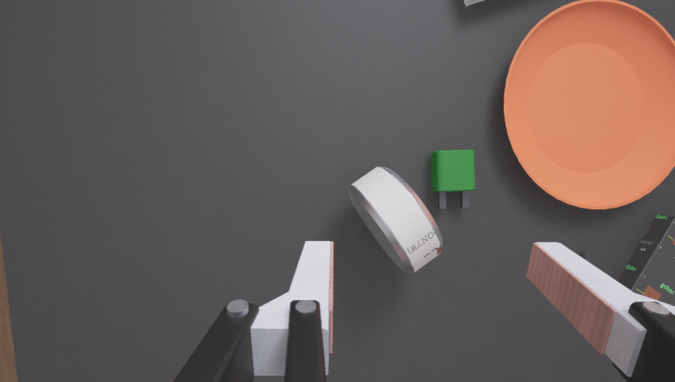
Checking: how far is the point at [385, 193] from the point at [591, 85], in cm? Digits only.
25.7

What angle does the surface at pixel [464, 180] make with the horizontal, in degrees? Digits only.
0

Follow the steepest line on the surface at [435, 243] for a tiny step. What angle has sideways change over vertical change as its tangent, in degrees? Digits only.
56

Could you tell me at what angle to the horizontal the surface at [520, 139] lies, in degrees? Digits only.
23

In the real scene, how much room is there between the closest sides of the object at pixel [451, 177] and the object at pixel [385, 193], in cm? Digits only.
2.8

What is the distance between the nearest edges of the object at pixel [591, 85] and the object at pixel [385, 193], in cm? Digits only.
11.2

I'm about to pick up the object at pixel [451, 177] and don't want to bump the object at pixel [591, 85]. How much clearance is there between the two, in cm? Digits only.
3.4

